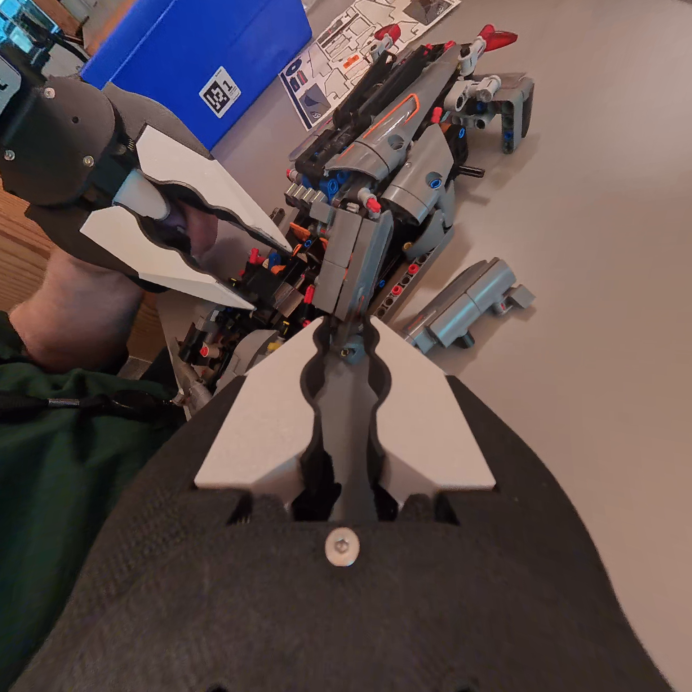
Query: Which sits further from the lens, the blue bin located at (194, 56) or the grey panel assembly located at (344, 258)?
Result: the blue bin
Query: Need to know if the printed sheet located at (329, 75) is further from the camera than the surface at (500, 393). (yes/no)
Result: yes
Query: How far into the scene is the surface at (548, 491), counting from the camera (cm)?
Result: 6.2 centimetres
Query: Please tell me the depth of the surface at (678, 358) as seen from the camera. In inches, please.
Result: 4.5 inches
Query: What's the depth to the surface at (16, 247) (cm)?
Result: 42.6 centimetres
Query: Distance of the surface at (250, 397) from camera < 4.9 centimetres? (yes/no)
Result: no
